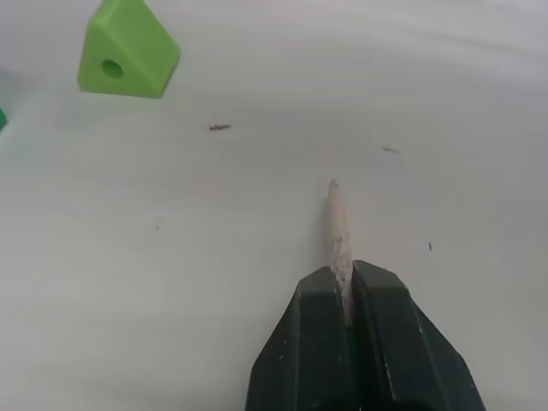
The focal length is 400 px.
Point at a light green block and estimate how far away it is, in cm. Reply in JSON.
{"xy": [130, 55], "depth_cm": 13.3}
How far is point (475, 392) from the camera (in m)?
0.061
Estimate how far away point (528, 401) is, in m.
0.091
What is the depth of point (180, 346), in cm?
9.5
